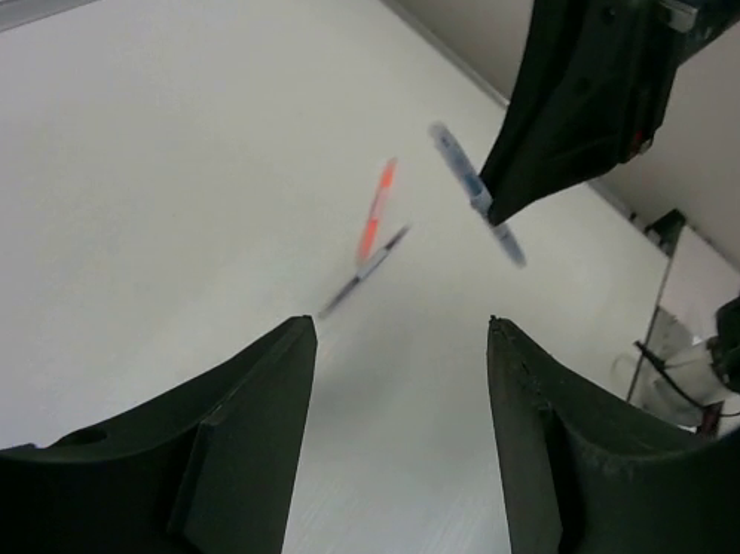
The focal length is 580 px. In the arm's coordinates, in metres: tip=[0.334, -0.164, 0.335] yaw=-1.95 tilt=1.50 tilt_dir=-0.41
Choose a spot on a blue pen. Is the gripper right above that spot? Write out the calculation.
Blue pen: at (461, 165)
Going straight down, the gripper lands at: (215, 546)
Gap right in the picture ≈ 0.053 m
Gap up in the picture ≈ 0.130 m
Picture right, in the arm's axes = (cos(yaw), sin(yaw)) = (cos(-1.95), sin(-1.95)) = (-0.370, -0.929)
Picture up, in the arm's axes = (-sin(yaw), cos(yaw)) = (0.929, -0.370)
Move = gap right * picture right + gap up * picture up = 0.053 * (-0.370, -0.929) + 0.130 * (0.929, -0.370) = (0.101, -0.097) m
Goal = tip + move = (0.334, -0.164) + (0.101, -0.097) = (0.435, -0.261) m
Length of the move = sqrt(0.101^2 + (-0.097)^2) = 0.140 m
Lined up (within 0.02 m)? 0.140 >= 0.02, so no
